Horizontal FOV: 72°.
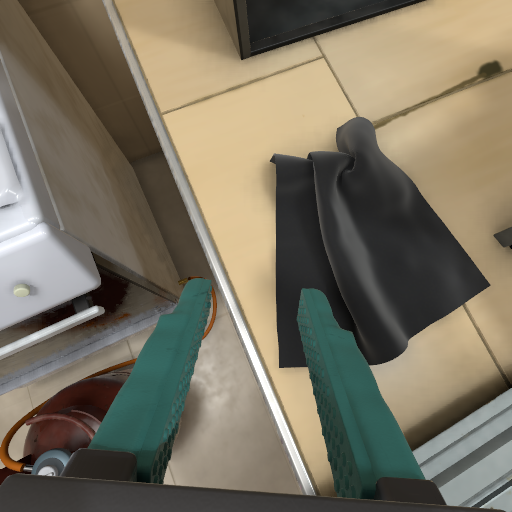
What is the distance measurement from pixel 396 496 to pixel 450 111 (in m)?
0.33

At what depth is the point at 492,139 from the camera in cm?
30.5

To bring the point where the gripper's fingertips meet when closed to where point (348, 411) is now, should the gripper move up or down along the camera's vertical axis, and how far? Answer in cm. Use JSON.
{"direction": "down", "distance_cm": 1.9}

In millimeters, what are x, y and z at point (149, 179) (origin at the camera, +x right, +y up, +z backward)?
(-386, 277, -1265)

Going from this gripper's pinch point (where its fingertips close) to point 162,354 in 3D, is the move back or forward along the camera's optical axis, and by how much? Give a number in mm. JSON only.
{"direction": "back", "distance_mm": 64}

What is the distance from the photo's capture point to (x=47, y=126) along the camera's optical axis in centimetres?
46.6

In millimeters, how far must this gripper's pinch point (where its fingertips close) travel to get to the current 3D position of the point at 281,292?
105

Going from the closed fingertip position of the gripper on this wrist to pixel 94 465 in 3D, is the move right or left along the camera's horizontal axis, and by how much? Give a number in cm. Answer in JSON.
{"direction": "left", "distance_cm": 3.0}

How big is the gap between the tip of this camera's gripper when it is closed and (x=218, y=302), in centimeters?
101.4

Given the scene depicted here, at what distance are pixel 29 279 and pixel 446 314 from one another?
15.12 inches

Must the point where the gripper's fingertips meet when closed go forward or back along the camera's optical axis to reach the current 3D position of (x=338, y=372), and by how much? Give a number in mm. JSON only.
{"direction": "back", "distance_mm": 62}

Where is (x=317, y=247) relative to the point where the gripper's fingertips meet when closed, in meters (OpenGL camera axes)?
(0.050, 0.028, -0.112)

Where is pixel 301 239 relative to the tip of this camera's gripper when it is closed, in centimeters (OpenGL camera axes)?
(3.7, 3.4, -11.2)

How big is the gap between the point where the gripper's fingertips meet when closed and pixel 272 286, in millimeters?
106

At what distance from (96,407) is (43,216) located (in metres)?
0.53

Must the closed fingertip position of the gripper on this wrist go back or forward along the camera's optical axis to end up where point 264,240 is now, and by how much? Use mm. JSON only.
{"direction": "forward", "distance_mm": 114}

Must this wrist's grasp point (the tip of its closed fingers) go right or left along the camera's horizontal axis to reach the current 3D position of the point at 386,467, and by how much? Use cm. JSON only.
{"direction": "right", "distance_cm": 2.8}

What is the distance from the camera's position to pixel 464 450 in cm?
23.5

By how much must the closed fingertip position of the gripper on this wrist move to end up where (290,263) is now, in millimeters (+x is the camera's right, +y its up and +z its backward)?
(27, 15, -107)

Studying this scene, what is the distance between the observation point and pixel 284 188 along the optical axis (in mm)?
273
